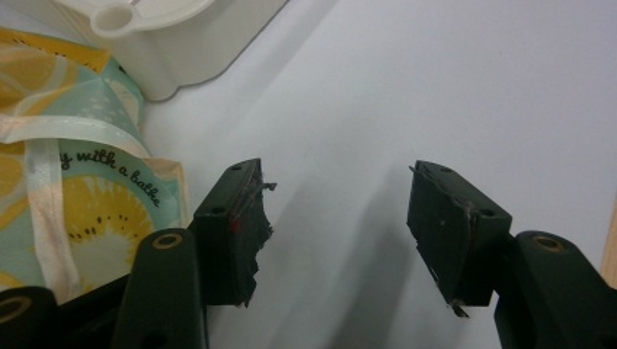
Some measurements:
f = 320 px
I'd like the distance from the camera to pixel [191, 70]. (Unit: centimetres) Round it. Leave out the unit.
13
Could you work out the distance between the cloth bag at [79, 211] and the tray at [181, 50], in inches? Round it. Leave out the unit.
3
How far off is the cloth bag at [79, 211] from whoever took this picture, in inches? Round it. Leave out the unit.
3
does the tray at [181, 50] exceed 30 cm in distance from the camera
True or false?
false
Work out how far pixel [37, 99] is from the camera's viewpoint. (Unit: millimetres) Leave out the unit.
82
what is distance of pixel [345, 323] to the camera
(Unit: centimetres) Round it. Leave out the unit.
10
